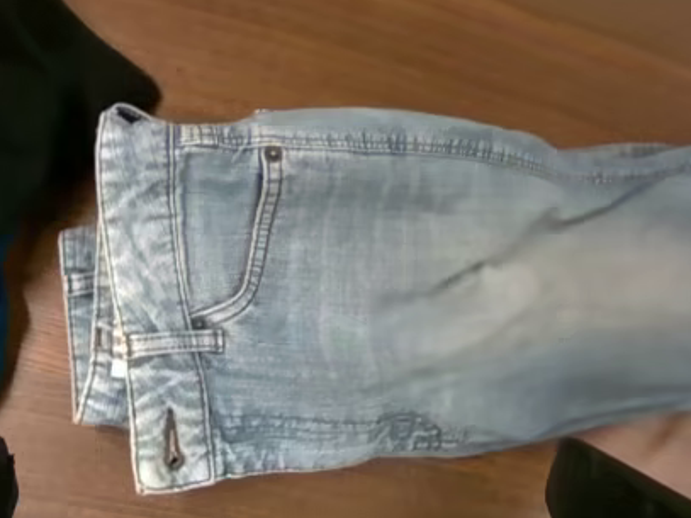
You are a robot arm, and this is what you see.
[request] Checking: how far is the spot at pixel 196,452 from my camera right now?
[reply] Roughly 0.279 m from the viewpoint.
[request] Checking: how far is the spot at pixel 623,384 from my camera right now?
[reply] Roughly 0.386 m from the viewpoint.
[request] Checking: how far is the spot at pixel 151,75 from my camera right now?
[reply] Roughly 0.377 m from the viewpoint.
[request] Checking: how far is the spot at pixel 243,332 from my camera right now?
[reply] Roughly 0.302 m from the viewpoint.
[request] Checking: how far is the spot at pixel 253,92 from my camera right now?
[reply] Roughly 0.396 m from the viewpoint.
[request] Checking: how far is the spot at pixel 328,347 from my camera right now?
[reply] Roughly 0.320 m from the viewpoint.
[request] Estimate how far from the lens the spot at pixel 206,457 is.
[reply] Somewhere near 0.282 m.
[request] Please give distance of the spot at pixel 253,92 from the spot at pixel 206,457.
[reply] I'd say 0.252 m.
